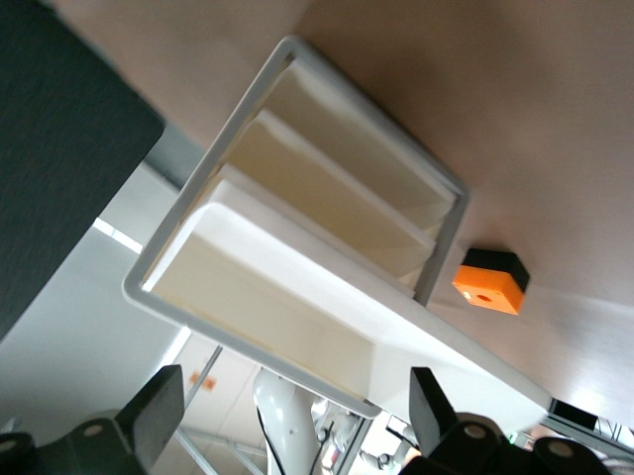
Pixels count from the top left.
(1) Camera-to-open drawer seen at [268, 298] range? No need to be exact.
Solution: approx. 36cm
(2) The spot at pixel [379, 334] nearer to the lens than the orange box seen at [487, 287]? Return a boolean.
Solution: true
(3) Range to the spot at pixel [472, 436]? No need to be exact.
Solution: approx. 10cm
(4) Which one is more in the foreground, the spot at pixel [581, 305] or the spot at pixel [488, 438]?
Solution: the spot at pixel [488, 438]
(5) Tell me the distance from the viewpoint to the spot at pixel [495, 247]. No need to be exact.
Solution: approx. 56cm
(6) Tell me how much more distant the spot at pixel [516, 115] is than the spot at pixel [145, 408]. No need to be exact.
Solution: approx. 22cm
